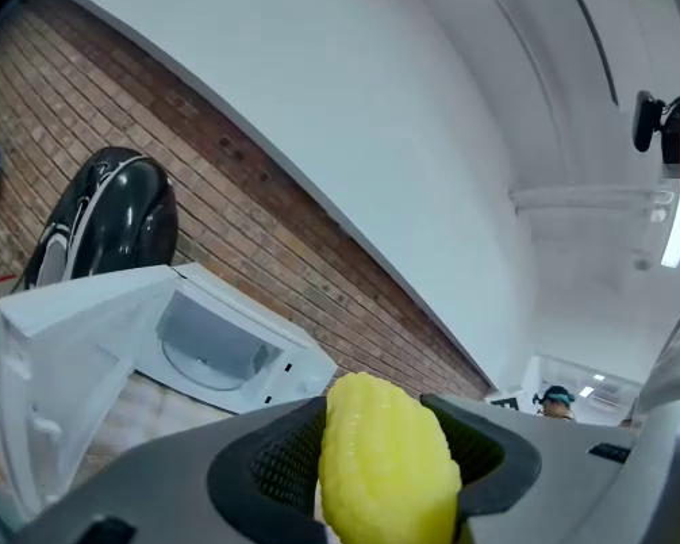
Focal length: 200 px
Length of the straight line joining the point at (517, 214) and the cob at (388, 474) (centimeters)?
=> 222.2cm
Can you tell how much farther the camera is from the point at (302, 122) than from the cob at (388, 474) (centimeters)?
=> 55.6cm
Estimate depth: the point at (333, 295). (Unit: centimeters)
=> 86.2cm
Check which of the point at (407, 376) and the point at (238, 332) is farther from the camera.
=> the point at (407, 376)
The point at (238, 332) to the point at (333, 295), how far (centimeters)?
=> 40.1cm
